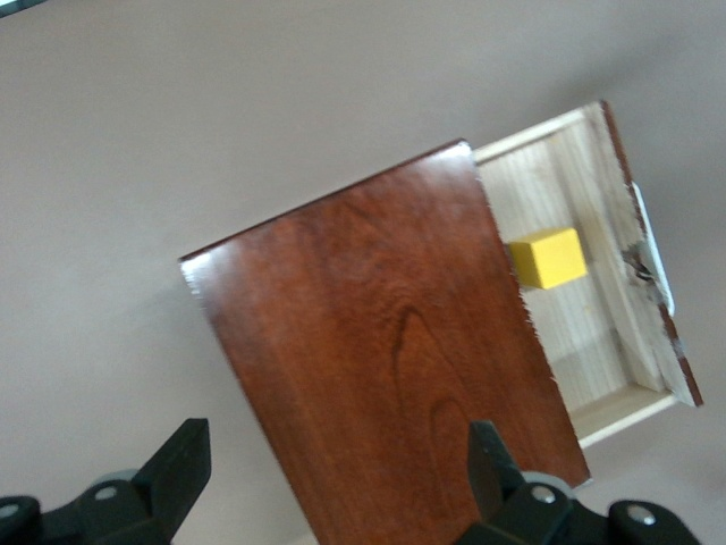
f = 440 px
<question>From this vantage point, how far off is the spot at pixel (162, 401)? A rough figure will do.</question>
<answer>Close to 59cm.</answer>
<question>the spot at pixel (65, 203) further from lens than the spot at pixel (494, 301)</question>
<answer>Yes.</answer>
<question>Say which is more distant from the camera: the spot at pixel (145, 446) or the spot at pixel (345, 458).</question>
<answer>The spot at pixel (145, 446) is more distant.</answer>
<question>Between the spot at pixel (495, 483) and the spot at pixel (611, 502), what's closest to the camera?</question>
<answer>Going with the spot at pixel (495, 483).</answer>
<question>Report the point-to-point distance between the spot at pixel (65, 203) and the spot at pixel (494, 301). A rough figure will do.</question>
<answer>About 53cm apart.</answer>
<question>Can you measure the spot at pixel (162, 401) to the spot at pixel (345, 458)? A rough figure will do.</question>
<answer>They're about 32cm apart.</answer>
